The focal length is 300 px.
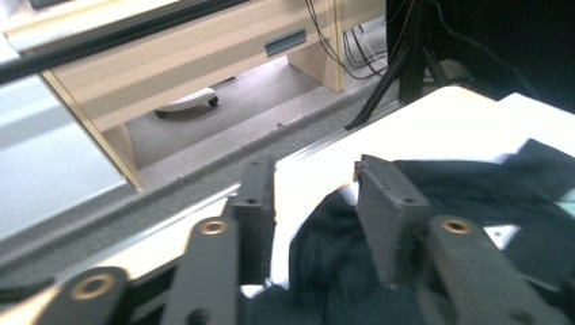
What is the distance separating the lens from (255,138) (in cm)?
149.4

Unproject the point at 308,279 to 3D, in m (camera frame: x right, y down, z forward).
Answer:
(0.017, 0.099, 0.249)

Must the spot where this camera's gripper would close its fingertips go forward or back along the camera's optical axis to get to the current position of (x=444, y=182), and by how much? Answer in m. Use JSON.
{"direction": "forward", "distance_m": 0.198}

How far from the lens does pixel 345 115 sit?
150.3 cm

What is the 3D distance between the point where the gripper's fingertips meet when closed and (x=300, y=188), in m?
0.284

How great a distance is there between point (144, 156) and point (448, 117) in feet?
4.917

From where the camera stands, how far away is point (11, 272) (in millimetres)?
1162

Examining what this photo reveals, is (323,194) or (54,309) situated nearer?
(54,309)

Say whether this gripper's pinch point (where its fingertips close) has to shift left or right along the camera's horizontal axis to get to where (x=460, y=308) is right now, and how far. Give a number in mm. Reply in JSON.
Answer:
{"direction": "right", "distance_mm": 20}

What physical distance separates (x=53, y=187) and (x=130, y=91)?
0.501 m

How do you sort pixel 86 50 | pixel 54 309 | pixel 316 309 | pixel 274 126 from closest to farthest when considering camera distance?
pixel 54 309 → pixel 316 309 → pixel 86 50 → pixel 274 126

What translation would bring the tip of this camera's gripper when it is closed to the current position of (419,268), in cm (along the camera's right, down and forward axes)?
(2.3, 1.9, -4.2)

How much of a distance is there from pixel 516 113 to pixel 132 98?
1.234 metres

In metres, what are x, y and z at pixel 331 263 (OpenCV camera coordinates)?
(0.038, 0.089, 0.259)

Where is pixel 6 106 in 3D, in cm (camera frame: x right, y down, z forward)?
(-93.1, -18.5, 96.5)

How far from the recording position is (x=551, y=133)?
0.360 m

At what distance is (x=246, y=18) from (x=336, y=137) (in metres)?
0.650

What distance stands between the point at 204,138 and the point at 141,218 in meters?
0.520

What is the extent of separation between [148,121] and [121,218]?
0.761 metres

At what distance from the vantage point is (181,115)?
1.789 meters

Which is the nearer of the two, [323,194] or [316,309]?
[316,309]

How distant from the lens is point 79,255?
3.811 ft

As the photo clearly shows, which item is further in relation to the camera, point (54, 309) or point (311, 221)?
point (311, 221)

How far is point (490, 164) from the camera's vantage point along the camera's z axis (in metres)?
0.298

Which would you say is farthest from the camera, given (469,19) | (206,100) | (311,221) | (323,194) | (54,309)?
(206,100)

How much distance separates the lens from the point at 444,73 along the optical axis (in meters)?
1.258

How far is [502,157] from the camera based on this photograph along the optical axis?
0.301 meters
